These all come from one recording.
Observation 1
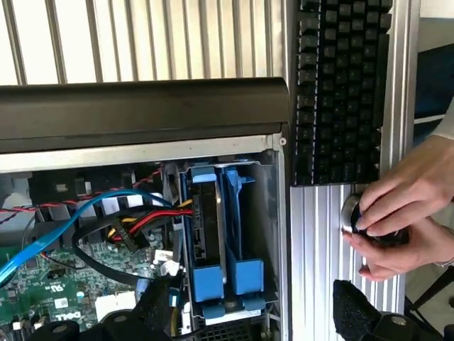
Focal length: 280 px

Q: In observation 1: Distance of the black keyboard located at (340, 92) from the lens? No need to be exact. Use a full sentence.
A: From where the picture was taken, the black keyboard located at (340, 92) is about 339 millimeters away.
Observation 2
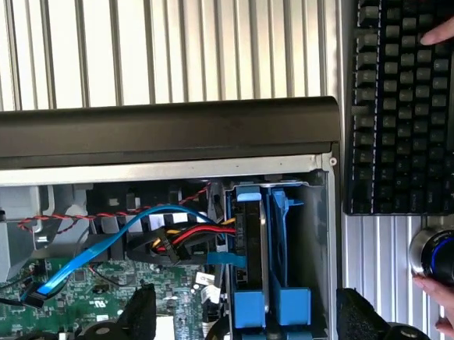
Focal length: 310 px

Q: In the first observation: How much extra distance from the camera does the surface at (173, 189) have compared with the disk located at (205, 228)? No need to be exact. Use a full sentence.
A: The surface at (173, 189) sits deeper in the scene than the disk located at (205, 228), by 44 millimeters.
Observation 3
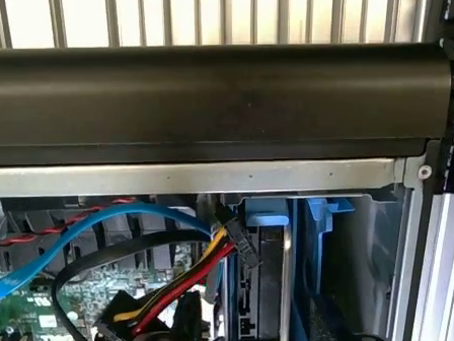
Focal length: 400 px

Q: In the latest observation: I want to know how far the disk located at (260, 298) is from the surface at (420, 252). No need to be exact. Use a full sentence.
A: The estimated distance from the surface at (420, 252) to the disk located at (260, 298) is 68 millimeters.
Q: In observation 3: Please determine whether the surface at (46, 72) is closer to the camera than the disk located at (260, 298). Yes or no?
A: Yes
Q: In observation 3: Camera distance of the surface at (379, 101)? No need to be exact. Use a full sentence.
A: The range from the camera to the surface at (379, 101) is 132 millimeters.
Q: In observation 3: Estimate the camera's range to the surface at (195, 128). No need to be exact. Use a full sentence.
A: The picture puts the surface at (195, 128) at a depth of 132 millimeters.
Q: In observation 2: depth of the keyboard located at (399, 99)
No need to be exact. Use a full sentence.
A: The z-distance from the camera to the keyboard located at (399, 99) is 337 millimeters.
